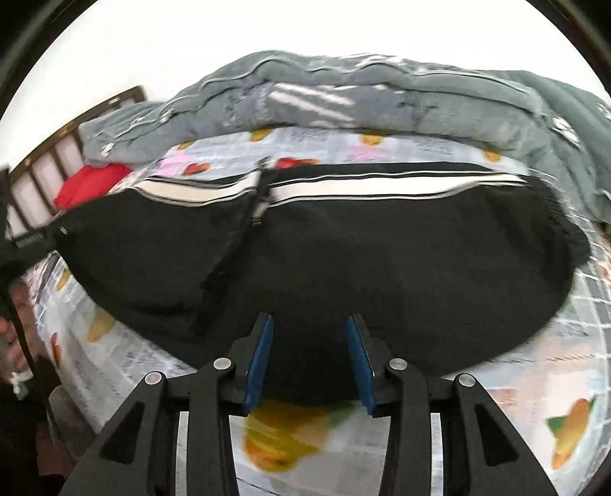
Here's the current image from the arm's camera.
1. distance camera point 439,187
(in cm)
24.0cm.
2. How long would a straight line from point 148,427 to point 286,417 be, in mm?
98mm.
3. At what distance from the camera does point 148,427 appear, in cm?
4.3cm.
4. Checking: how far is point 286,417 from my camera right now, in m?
0.121m.
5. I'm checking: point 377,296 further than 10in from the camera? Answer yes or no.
No.
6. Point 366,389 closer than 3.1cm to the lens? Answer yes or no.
No.
